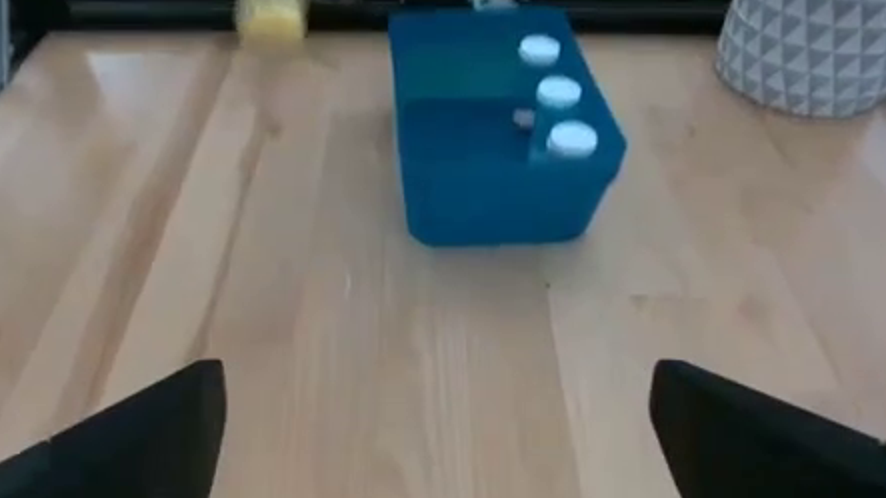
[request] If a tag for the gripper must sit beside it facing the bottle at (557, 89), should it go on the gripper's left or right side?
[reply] Right
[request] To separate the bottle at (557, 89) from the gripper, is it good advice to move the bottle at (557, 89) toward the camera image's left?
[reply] No
